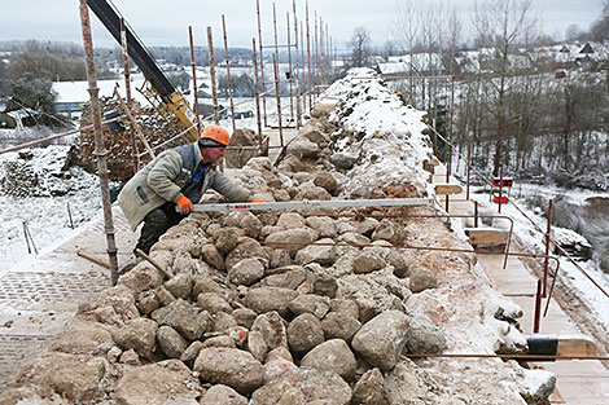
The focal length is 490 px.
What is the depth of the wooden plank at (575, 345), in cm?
383.0
